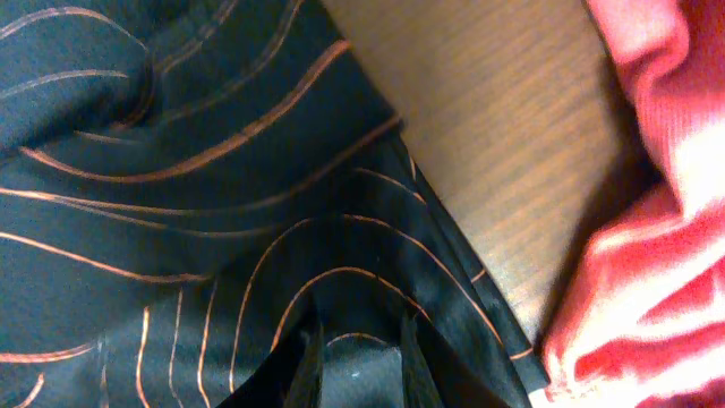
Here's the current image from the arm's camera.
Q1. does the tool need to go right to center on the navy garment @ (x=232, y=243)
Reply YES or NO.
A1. NO

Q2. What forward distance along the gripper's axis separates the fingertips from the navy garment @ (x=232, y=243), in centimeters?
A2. The navy garment @ (x=232, y=243) is 0.6 centimeters ahead.

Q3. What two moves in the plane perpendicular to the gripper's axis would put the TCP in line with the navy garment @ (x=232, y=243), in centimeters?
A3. Shift 3.1 centimeters left and 2.4 centimeters up.

